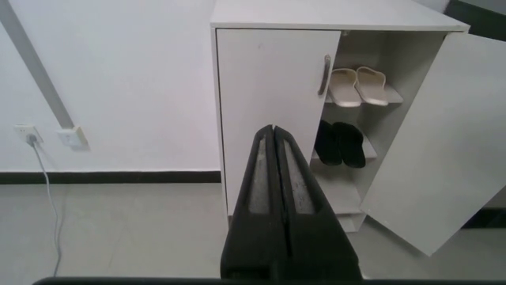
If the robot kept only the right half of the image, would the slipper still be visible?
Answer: Yes.
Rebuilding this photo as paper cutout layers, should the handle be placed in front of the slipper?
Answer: Yes.
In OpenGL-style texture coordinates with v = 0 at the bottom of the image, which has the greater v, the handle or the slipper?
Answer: The handle.
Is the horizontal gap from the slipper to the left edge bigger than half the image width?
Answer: Yes.
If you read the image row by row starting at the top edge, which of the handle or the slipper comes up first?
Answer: The handle.
